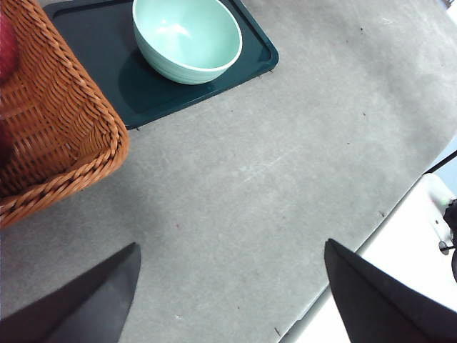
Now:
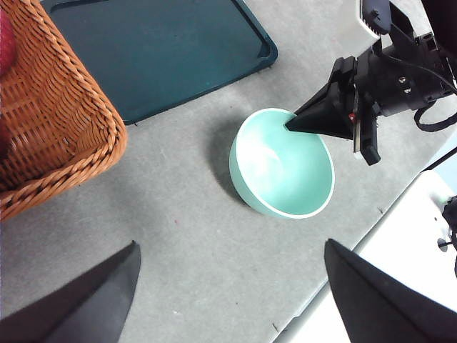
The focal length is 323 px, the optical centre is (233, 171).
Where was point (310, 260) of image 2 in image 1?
[312, 264]
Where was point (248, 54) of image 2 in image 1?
[249, 59]
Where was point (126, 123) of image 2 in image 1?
[128, 128]
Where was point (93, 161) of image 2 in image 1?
[95, 165]
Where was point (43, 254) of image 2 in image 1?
[46, 259]
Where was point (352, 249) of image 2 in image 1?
[352, 251]
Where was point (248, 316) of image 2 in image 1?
[250, 321]
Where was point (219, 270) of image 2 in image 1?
[221, 274]
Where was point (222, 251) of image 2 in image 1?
[224, 255]
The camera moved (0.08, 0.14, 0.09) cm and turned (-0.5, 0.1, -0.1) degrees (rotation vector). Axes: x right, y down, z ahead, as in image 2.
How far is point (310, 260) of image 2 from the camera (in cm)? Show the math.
Match in image 1: (312, 264)
Lens distortion: small
Without the rotation = (312, 264) rotated by (0.5, -0.1, 0.1) degrees = (311, 261)
Shift in x = 311 - 310 = 1 px, too small to triangulate
Estimated depth ~ 36.5 cm
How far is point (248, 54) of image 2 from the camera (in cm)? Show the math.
Match in image 1: (249, 59)
Lens distortion: small
Without the rotation = (249, 59) rotated by (0.5, -0.1, 0.1) degrees = (249, 56)
Shift in y = 56 - 54 = 2 px, too small to triangulate
Estimated depth ~ 44.2 cm
